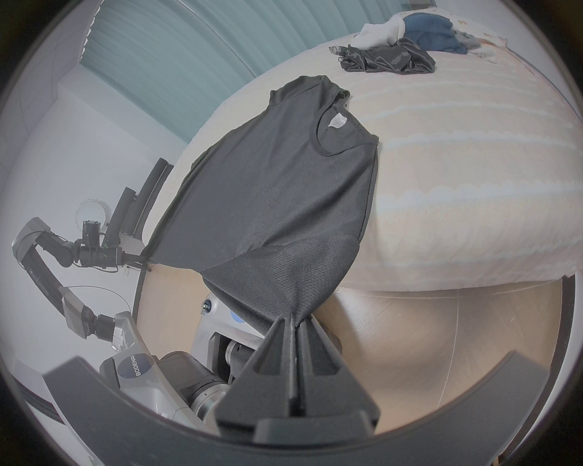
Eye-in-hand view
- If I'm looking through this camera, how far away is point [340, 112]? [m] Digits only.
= 0.208
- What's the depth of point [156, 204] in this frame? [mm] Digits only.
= 738
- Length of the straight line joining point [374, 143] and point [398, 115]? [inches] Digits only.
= 3.0
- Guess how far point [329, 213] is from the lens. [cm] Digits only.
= 15.9
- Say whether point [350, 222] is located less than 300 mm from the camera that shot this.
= yes
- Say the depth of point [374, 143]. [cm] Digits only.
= 15.6
